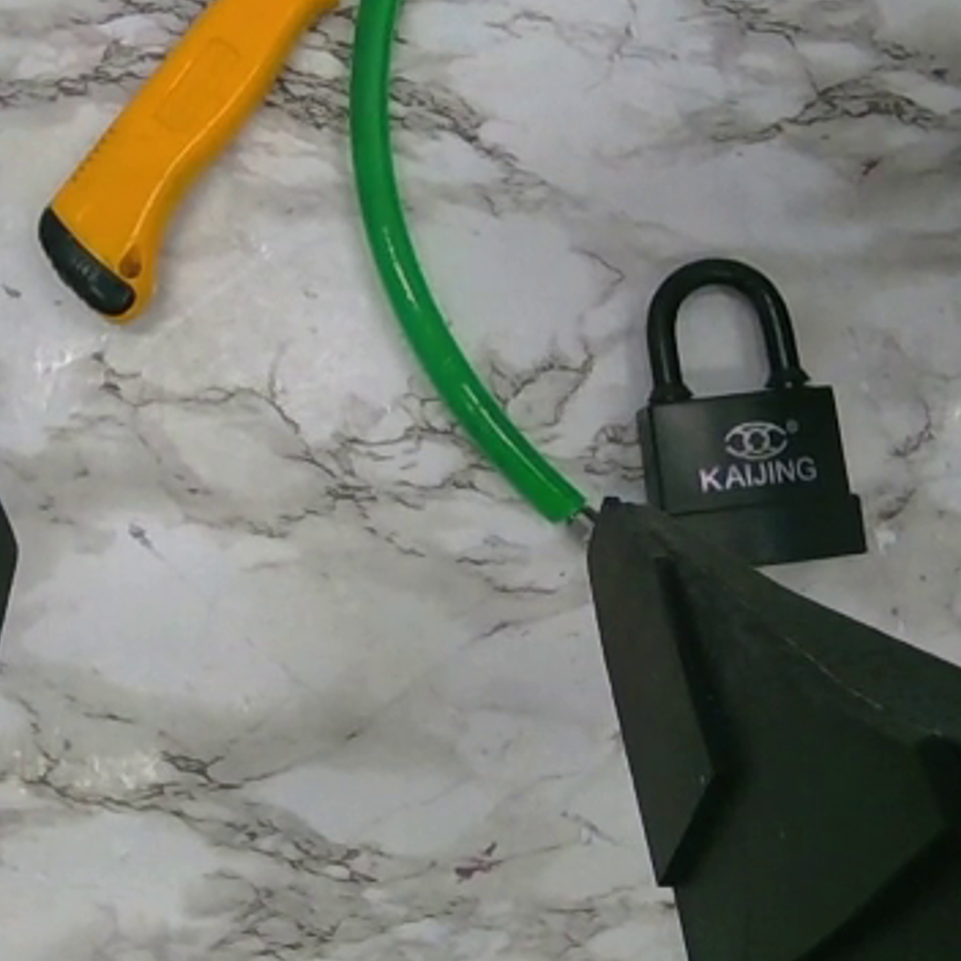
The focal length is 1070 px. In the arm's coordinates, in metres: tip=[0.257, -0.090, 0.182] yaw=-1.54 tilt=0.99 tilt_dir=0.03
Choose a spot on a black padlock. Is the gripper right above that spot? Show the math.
Black padlock: pixel (749, 457)
Where the gripper would land: (329, 521)
Error right in the picture ≈ 0.115 m
Error up in the picture ≈ 0.016 m
Picture right, in the arm's axes = (cos(yaw), sin(yaw)) = (cos(-1.54), sin(-1.54)) = (0.031, -1.000)
Picture up, in the arm's axes = (-sin(yaw), cos(yaw)) = (1.000, 0.031)
Move = error right × picture right + error up × picture up = 0.115 × (0.031, -1.000) + 0.016 × (1.000, 0.031) = (0.020, -0.115) m
New position = tip + move = (0.257, -0.090) + (0.020, -0.115) = (0.277, -0.205) m
Length of the move = √(0.020² + (-0.115)²) = 0.117 m
Lined up (within 0.02 m)? 0.117 ≥ 0.02, so no
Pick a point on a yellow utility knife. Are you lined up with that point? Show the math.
Yellow utility knife: pixel (189, 132)
Where the gripper would land: (329, 521)
Error right in the picture ≈ -0.040 m
Error up in the picture ≈ 0.110 m
Picture right, in the arm's axes = (cos(yaw), sin(yaw)) = (cos(-1.54), sin(-1.54)) = (0.031, -1.000)
Picture up, in the arm's axes = (-sin(yaw), cos(yaw)) = (1.000, 0.031)
Move = error right × picture right + error up × picture up = -0.040 × (0.031, -1.000) + 0.110 × (1.000, 0.031) = (0.109, 0.043) m
New position = tip + move = (0.257, -0.090) + (0.109, 0.043) = (0.366, -0.047) m
Length of the move = √(0.109² + 0.043²) = 0.117 m
Lined up (within 0.02 m)? 0.117 ≥ 0.02, so no
